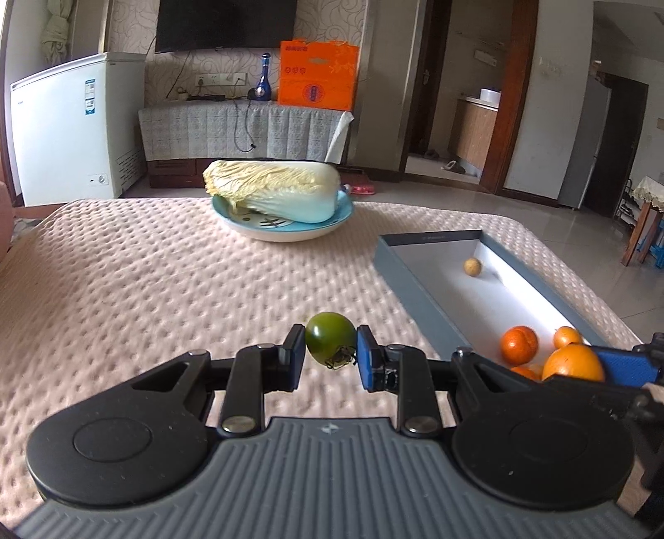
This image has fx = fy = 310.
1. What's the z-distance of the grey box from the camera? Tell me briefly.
Roughly 0.279 meters from the viewpoint.
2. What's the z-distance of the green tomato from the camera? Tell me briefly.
Roughly 0.142 meters from the viewpoint.
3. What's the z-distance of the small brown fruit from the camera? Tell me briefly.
Roughly 0.366 meters from the viewpoint.
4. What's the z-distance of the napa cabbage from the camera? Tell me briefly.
Roughly 0.397 meters from the viewpoint.
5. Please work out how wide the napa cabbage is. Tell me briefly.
0.076 meters, roughly.
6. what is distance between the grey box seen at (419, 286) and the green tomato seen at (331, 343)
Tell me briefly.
I get 0.160 meters.
